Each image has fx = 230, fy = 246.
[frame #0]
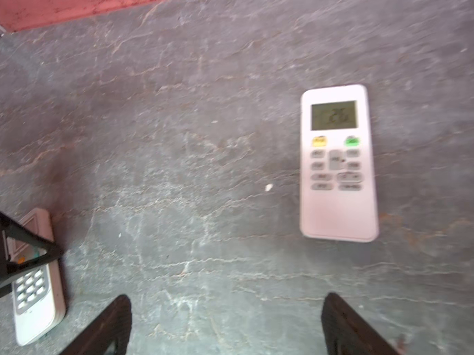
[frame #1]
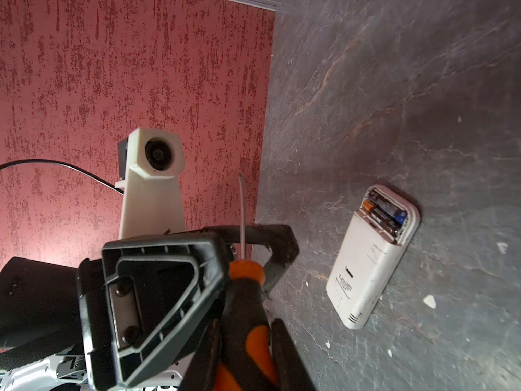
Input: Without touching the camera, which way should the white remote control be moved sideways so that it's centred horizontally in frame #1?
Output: left
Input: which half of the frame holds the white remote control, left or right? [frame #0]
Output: right
